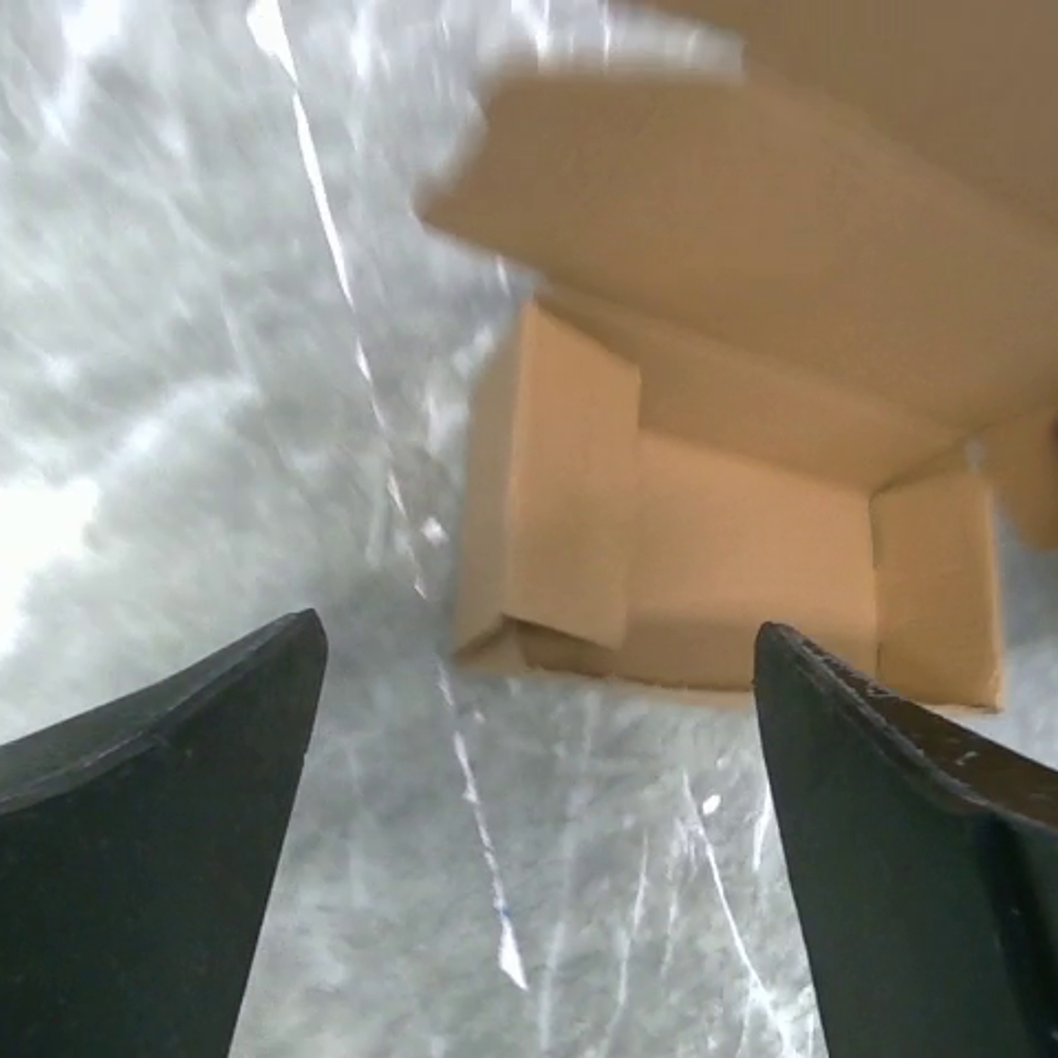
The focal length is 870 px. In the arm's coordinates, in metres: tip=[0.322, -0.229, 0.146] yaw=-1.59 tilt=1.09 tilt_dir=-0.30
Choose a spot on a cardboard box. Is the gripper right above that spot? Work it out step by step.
Cardboard box: at (845, 270)
Where the gripper would land: (356, 642)
Offset right in the picture ≈ 0.095 m
Offset up in the picture ≈ 0.097 m
Picture right, in the arm's axes = (cos(yaw), sin(yaw)) = (cos(-1.59), sin(-1.59)) = (-0.019, -1.000)
Picture up, in the arm's axes = (-sin(yaw), cos(yaw)) = (1.000, -0.019)
Move = offset right × picture right + offset up × picture up = 0.095 × (-0.019, -1.000) + 0.097 × (1.000, -0.019) = (0.095, -0.097) m
New position = tip + move = (0.322, -0.229) + (0.095, -0.097) = (0.417, -0.326) m
Distance to move = √(0.095² + (-0.097)²) = 0.136 m
Lined up (within 0.02 m)? 0.136 ≥ 0.02, so no
